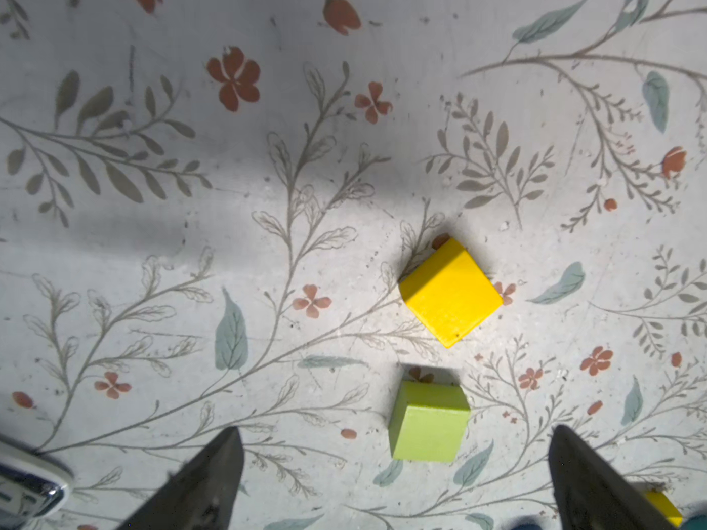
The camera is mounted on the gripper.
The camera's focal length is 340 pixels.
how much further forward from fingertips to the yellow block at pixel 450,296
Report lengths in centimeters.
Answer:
Approximately 5.0 cm.
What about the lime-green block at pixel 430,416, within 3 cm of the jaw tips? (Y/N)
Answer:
N
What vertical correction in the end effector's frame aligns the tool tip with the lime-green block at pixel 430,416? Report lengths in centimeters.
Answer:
4.1 cm down.
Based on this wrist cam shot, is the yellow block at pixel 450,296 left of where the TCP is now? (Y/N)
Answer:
N
